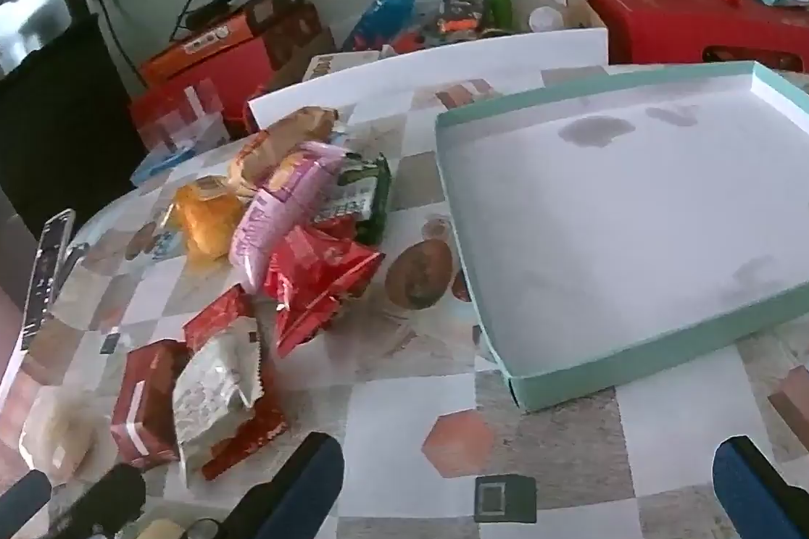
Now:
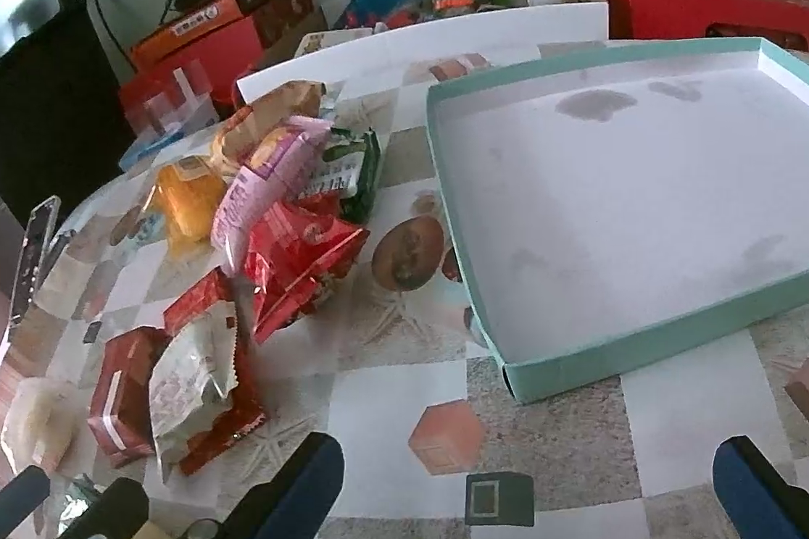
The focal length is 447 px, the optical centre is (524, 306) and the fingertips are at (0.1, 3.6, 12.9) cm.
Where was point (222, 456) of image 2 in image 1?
[243, 462]
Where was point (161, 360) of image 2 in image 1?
[185, 371]
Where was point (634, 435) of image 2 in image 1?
[628, 440]
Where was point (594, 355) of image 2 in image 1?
[593, 368]
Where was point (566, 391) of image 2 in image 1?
[567, 401]
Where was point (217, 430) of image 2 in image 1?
[240, 438]
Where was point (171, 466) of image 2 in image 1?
[194, 471]
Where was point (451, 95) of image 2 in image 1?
[459, 121]
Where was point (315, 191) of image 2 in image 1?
[331, 214]
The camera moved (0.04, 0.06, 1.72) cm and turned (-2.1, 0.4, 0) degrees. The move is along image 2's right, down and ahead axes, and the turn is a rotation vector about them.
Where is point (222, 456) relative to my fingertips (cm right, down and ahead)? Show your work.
Match in image 1: (243, 462)
Lens distortion: too large to triangulate
Depth by eye: about 16.7 cm
Right of the camera: about -14.3 cm
Down from the camera: about 7.1 cm
Offset = (right, down, depth) - fingertips = (-14.3, 7.1, 16.7) - (0.1, 3.6, 12.9) = (-14.4, 3.5, 3.8) cm
If I closed now, would that point be between the fingertips? no
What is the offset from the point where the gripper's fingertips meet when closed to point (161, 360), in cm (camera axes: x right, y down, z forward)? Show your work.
Match in image 1: (185, 371)
Lens distortion: too large to triangulate
Depth by eye: about 17.0 cm
Right of the camera: about -18.4 cm
Down from the camera: about 2.7 cm
Offset = (right, down, depth) - fingertips = (-18.4, 2.7, 17.0) - (0.1, 3.6, 12.9) = (-18.5, -0.9, 4.1) cm
If I closed now, would that point be between the fingertips? no
